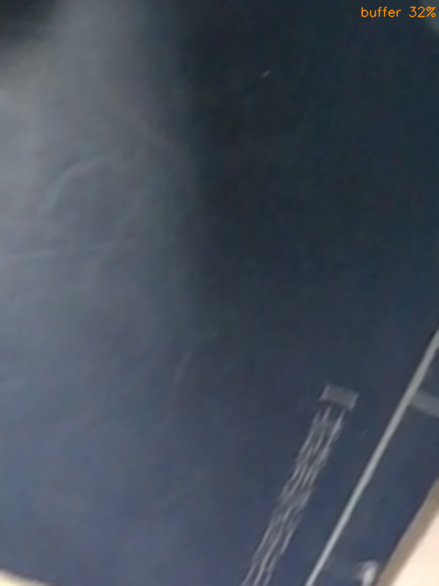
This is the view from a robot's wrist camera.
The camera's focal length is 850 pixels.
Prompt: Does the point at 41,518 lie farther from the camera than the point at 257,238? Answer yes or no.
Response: Yes

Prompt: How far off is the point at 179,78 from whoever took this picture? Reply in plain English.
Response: The point at 179,78 sits about 10.2 centimetres away.

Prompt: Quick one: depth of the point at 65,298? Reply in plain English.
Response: Its depth is about 12.2 centimetres.

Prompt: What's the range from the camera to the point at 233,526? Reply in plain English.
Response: Depth: 13.8 centimetres.

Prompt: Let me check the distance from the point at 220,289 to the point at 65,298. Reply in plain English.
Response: Somewhere around 2.3 centimetres.

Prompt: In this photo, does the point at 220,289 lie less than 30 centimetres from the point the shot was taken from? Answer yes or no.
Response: Yes

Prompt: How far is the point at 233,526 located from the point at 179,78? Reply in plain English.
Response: Close to 7.3 centimetres.

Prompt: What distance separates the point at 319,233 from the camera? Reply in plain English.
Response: The point at 319,233 sits about 10.7 centimetres away.

